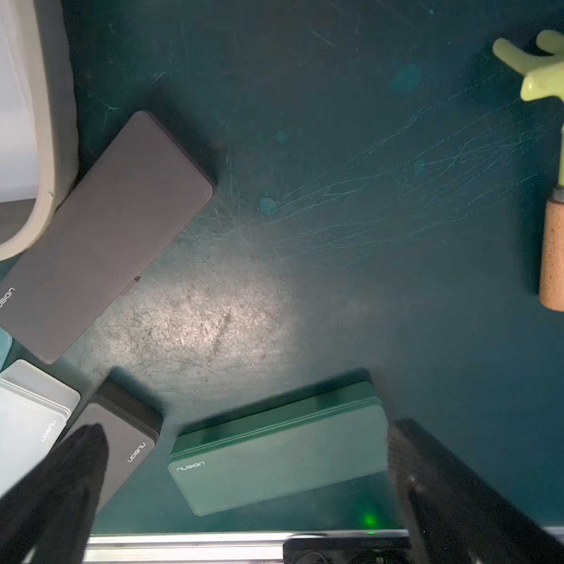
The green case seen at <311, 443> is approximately 7.9 cm in width.
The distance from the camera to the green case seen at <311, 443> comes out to 27.6 cm.
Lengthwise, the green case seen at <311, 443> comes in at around 19.6 cm.
